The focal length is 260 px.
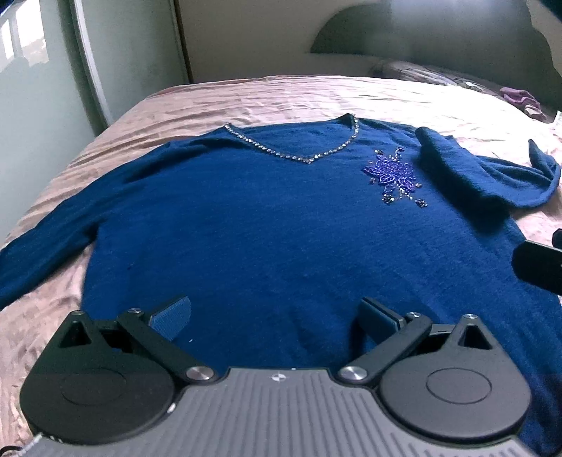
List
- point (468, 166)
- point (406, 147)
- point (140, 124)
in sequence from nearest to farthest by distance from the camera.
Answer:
point (468, 166), point (406, 147), point (140, 124)

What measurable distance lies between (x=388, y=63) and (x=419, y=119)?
991mm

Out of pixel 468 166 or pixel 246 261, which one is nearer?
pixel 246 261

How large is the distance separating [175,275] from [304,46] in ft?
4.862

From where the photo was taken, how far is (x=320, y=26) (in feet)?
3.523

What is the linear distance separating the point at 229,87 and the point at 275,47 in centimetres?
92.6

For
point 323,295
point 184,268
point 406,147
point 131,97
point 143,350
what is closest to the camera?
point 143,350

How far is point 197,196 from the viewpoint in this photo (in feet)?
0.823

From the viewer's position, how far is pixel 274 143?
12.56 inches

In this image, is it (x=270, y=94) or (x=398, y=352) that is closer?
(x=398, y=352)

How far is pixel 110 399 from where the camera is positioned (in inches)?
1.70

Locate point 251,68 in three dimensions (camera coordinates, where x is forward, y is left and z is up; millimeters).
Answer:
(1305, 151, 977)

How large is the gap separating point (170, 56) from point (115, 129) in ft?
3.327

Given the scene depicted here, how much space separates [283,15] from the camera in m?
1.050

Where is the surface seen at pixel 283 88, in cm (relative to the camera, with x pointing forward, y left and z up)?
(53.2, -1.4, 33.6)

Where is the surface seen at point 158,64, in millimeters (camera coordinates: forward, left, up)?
(1024, 604, 872)

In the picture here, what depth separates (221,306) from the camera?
16.5 centimetres

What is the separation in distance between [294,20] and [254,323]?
5.016 feet

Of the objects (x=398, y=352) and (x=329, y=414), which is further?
(x=398, y=352)

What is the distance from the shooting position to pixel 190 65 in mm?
1300

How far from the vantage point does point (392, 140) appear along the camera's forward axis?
32.0 cm

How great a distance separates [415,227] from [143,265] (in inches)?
8.95

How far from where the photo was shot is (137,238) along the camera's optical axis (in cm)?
21.3
